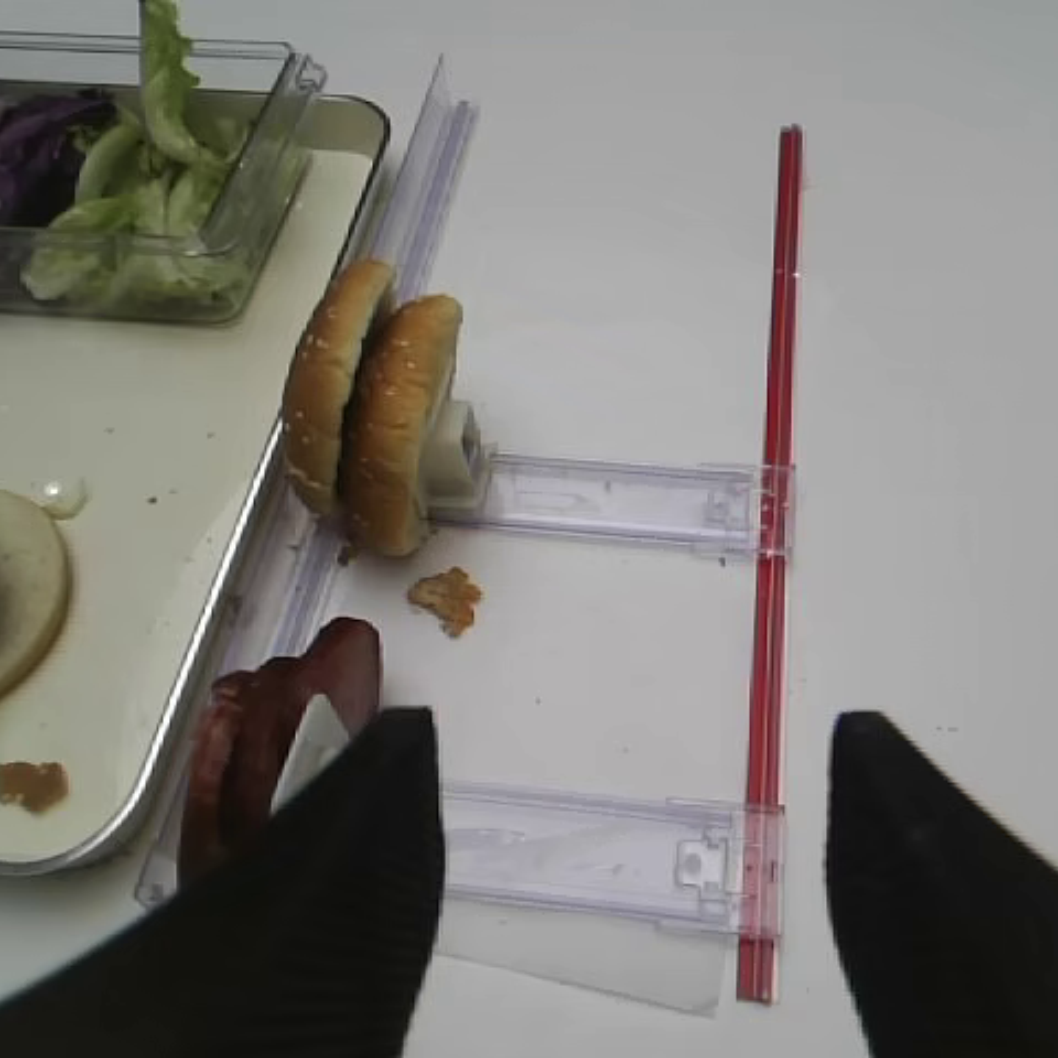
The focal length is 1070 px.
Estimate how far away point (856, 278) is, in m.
0.470
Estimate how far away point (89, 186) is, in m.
0.461
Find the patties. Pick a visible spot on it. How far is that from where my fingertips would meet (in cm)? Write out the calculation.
Where the fingertips would meet: pixel (634, 793), depth ~ 11.9 cm
Patties: pixel (258, 739), depth ~ 29.2 cm
Forward = object depth - fingertip depth = 29.2 - 11.9 = 17.3 cm
Right of the fingertips ~ -10.2 cm
Down from the fingertips ~ 3.3 cm
Distance = sqrt(forward**2 + right**2 + down**2) = sqrt(17.3**2 + (-10.2)**2 + 3.3**2) = 20.4 cm
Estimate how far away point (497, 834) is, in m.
0.332
